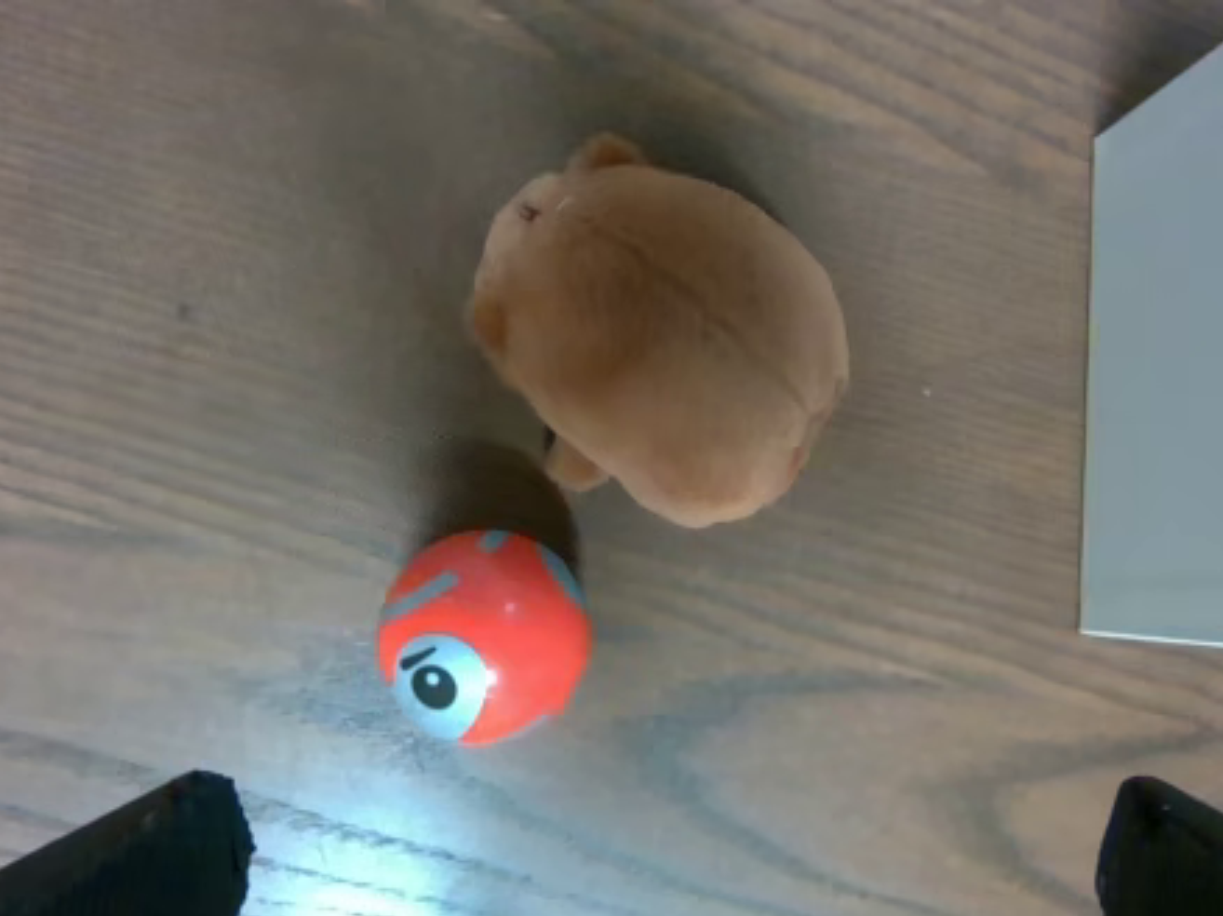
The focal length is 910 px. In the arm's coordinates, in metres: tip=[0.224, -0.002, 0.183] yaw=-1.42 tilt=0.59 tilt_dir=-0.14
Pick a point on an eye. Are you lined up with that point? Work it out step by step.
Eye: at (439, 682)
Spot straight below the gripper: (550, 690)
Error right in the image ≈ -0.028 m
Error up in the image ≈ 0.002 m
Image right, in the arm's axes = (cos(yaw), sin(yaw)) = (cos(-1.42), sin(-1.42)) = (0.150, -0.989)
Image up, in the arm's axes = (-sin(yaw), cos(yaw)) = (0.989, 0.150)
Move = error right * image right + error up * image up = -0.028 * (0.150, -0.989) + 0.002 * (0.989, 0.150) = (-0.002, 0.028) m
Target = tip + move = (0.224, -0.002) + (-0.002, 0.028) = (0.222, 0.026) m
Length of the move = sqrt((-0.002)^2 + 0.028^2) = 0.028 m
Lined up (within 0.02 m)? 0.028 >= 0.02, so no
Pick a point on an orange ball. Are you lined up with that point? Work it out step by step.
Orange ball: at (481, 646)
Spot straight below the gripper: (550, 690)
Error right in the image ≈ -0.018 m
Error up in the image ≈ 0.012 m
Image right, in the arm's axes = (cos(yaw), sin(yaw)) = (cos(-1.42), sin(-1.42)) = (0.150, -0.989)
Image up, in the arm's axes = (-sin(yaw), cos(yaw)) = (0.989, 0.150)
Move = error right * image right + error up * image up = -0.018 * (0.150, -0.989) + 0.012 * (0.989, 0.150) = (0.009, 0.020) m
Target = tip + move = (0.224, -0.002) + (0.009, 0.020) = (0.233, 0.018) m
Length of the move = sqrt(0.009^2 + 0.020^2) = 0.022 m
Lined up (within 0.02 m)? 0.022 >= 0.02, so no
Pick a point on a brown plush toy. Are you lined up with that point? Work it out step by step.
Brown plush toy: at (657, 308)
Spot straight below the gripper: (550, 690)
Error right in the image ≈ 0.021 m
Error up in the image ≈ 0.095 m
Image right, in the arm's axes = (cos(yaw), sin(yaw)) = (cos(-1.42), sin(-1.42)) = (0.150, -0.989)
Image up, in the arm's axes = (-sin(yaw), cos(yaw)) = (0.989, 0.150)
Move = error right * image right + error up * image up = 0.021 * (0.150, -0.989) + 0.095 * (0.989, 0.150) = (0.097, -0.007) m
Target = tip + move = (0.224, -0.002) + (0.097, -0.007) = (0.321, -0.009) m
Length of the move = sqrt(0.097^2 + (-0.007)^2) = 0.097 m
Lined up (within 0.02 m)? 0.097 >= 0.02, so no
